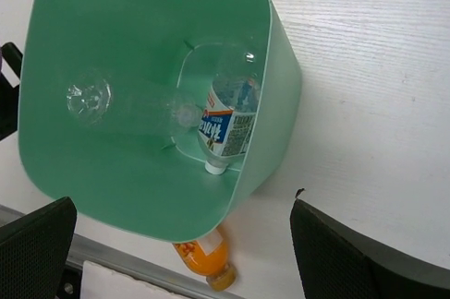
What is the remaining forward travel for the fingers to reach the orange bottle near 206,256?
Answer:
about 0.125 metres
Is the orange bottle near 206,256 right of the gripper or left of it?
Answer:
right
